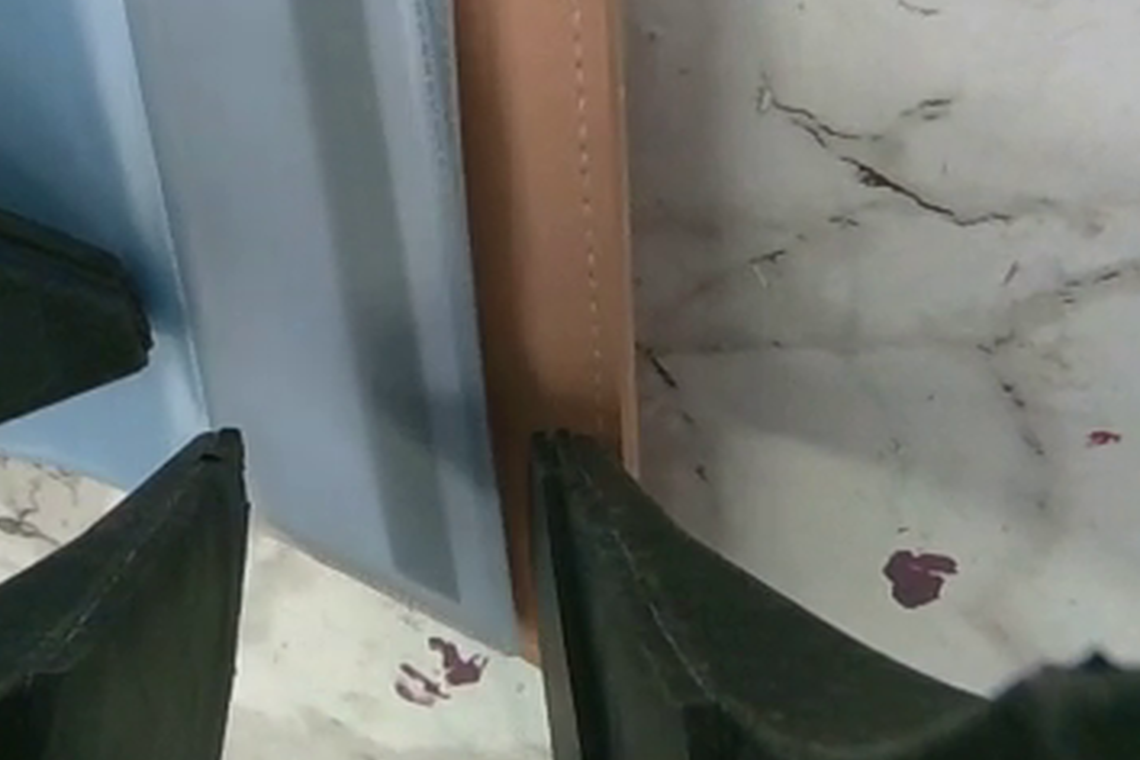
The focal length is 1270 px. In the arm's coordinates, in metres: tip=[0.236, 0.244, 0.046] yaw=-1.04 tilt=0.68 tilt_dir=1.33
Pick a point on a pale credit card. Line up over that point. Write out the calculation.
Pale credit card: at (323, 227)
Where the gripper would land: (435, 430)
Gap right in the image ≈ -0.017 m
Gap up in the image ≈ 0.023 m
Image right, in the arm's axes = (cos(yaw), sin(yaw)) = (cos(-1.04), sin(-1.04)) = (0.506, -0.862)
Image up, in the arm's axes = (-sin(yaw), cos(yaw)) = (0.862, 0.506)
Move = gap right × image right + gap up × image up = -0.017 × (0.506, -0.862) + 0.023 × (0.862, 0.506) = (0.011, 0.026) m
Target = tip + move = (0.236, 0.244) + (0.011, 0.026) = (0.247, 0.270) m
Length of the move = √(0.011² + 0.026²) = 0.028 m
Already lined up (within 0.02 m)? 0.028 ≥ 0.02, so no
